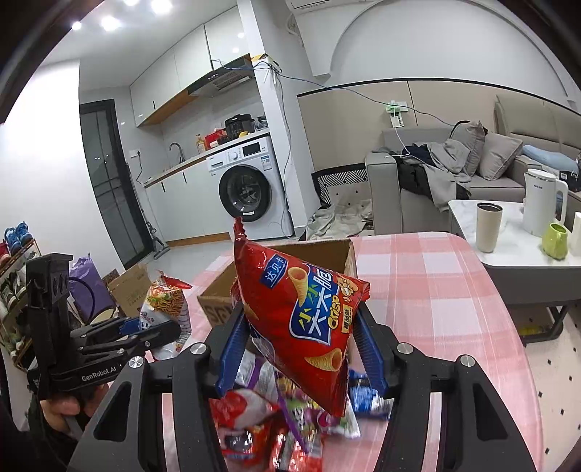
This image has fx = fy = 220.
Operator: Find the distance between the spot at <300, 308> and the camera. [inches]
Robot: The spot at <300, 308> sits about 3.6 in away.
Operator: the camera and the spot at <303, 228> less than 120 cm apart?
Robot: no
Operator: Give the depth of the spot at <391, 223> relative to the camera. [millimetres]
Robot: Looks like 1585 mm.
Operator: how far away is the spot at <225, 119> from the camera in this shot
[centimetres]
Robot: Around 220.4 cm.
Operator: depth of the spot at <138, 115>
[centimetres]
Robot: Close to 212.7 cm.
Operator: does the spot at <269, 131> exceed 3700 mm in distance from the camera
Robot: no
